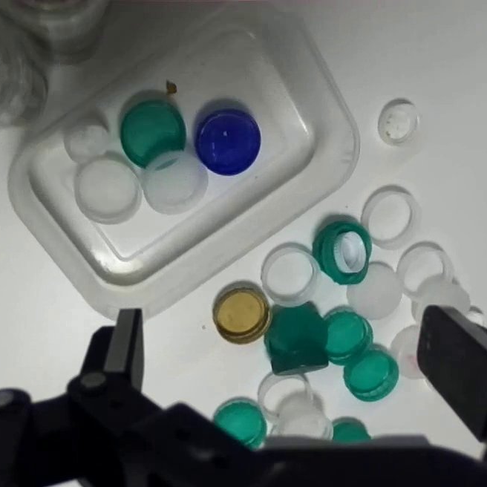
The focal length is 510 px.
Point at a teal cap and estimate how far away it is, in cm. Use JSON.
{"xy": [347, 325], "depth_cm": 37.0}
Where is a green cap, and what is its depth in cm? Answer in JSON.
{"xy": [370, 373], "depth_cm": 38.9}
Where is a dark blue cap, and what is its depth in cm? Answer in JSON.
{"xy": [229, 131], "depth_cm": 31.3}
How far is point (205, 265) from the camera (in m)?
0.34
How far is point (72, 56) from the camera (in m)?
0.28
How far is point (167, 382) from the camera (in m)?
0.36
